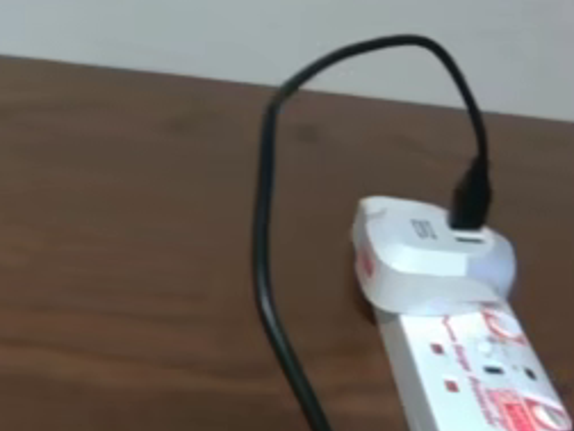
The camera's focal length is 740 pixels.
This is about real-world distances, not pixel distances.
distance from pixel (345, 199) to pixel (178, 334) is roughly 0.176 m
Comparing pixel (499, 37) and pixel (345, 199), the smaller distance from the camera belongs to pixel (345, 199).
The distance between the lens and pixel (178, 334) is 0.356 m.
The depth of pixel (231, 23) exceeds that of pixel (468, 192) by 0.235 m.
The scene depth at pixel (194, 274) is 0.398 m.
